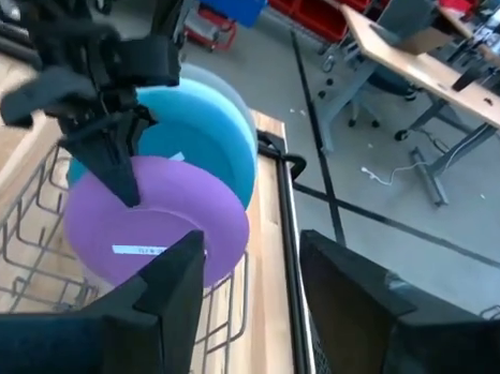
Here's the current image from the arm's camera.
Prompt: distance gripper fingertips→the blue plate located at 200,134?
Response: Distance is 356 mm.

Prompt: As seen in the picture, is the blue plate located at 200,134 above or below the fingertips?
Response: The blue plate located at 200,134 appears above the fingertips in the picture.

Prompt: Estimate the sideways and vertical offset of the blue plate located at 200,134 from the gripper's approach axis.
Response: You'd move 37 mm to the left and 44 mm down.

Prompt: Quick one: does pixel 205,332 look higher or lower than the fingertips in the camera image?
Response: Pixel 205,332 is lower in the camera image.

